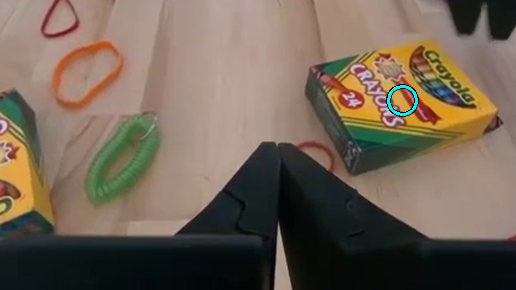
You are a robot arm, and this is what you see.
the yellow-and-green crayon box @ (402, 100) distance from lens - 24.5 cm.
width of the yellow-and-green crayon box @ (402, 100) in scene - 9.9 cm.
